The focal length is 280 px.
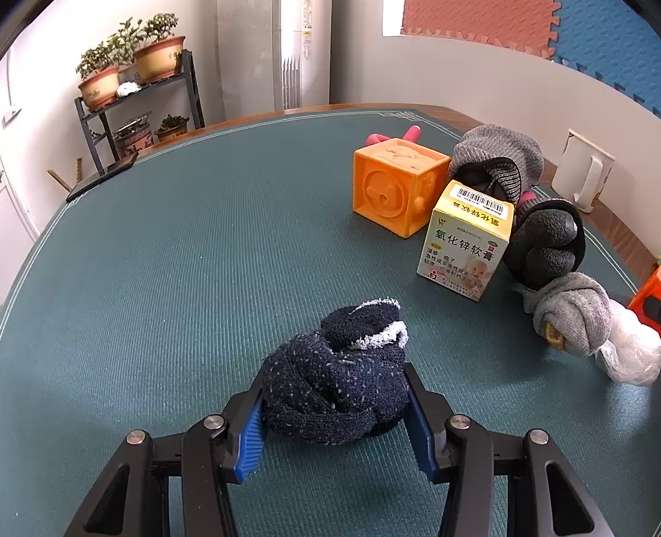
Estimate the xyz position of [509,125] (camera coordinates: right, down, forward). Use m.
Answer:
(0.411, -0.347, 0.485)

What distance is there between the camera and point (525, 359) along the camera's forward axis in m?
0.125

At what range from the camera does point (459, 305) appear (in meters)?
0.155

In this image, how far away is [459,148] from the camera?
0.178 meters

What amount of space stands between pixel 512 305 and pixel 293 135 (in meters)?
0.366

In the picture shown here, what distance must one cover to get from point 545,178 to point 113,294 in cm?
56.7

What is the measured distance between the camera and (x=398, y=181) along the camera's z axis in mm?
176

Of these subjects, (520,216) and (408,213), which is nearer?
(520,216)

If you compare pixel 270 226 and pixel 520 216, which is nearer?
pixel 520 216

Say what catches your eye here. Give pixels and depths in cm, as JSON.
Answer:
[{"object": "orange cube", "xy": [396, 185], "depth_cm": 17.9}, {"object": "grey sock ball", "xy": [571, 313], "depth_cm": 9.5}, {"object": "grey hat", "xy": [497, 163], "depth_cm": 15.8}, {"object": "dark blue rolled sock", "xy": [333, 385], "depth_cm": 7.7}, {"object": "green mat", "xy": [176, 273], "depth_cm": 18.2}, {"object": "yellow ointment box", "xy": [466, 244], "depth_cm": 13.7}]

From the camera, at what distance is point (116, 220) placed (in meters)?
0.250

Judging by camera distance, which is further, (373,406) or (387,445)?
(387,445)

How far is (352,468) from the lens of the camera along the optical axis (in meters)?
0.094

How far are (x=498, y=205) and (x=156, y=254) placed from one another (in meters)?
0.252

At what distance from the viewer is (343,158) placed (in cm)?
31.0

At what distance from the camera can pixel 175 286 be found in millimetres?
172

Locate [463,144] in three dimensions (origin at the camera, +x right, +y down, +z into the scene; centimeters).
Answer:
(10.2, -9.9, 18.2)

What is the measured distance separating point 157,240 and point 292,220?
0.407 feet
